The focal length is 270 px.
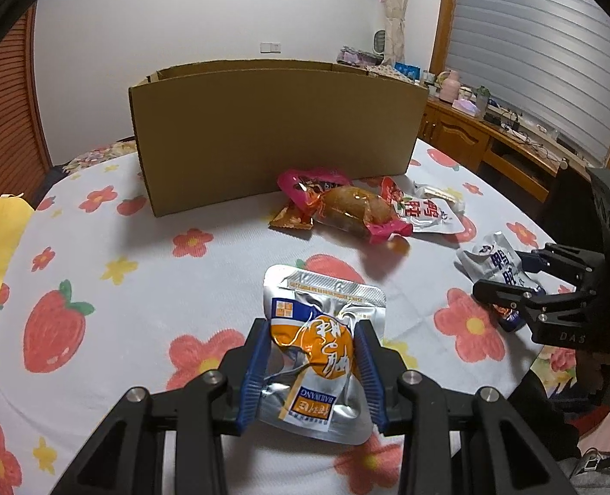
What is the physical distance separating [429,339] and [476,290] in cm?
6.5

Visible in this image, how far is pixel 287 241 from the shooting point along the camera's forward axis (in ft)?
0.677

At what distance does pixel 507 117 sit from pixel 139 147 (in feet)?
5.982

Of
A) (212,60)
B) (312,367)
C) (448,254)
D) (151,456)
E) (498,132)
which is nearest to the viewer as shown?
(151,456)

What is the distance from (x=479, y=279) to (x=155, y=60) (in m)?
2.134

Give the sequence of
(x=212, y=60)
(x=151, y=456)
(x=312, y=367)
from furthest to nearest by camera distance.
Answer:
1. (x=212, y=60)
2. (x=312, y=367)
3. (x=151, y=456)

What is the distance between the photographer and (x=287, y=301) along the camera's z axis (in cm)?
11.8

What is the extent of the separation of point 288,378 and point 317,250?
114 millimetres

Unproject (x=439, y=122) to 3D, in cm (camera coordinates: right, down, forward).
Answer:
(76.7, -73.0, 126.4)

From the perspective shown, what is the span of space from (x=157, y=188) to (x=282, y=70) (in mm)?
141

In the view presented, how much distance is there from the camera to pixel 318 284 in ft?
0.418

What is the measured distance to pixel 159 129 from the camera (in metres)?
0.165

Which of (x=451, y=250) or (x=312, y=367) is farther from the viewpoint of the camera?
(x=451, y=250)

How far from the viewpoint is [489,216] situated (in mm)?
279

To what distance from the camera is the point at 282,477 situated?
86 millimetres

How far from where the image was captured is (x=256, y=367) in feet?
0.274

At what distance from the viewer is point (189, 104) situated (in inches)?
6.43

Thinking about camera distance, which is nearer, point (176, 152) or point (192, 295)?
point (192, 295)

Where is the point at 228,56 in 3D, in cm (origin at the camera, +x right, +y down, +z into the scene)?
(-58.4, -144.0, 154.5)

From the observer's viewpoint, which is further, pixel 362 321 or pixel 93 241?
pixel 93 241

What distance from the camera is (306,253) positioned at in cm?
19.7

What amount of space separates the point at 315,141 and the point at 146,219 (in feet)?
0.569

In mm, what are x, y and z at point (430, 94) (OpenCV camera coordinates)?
(864, -1087, 1478)
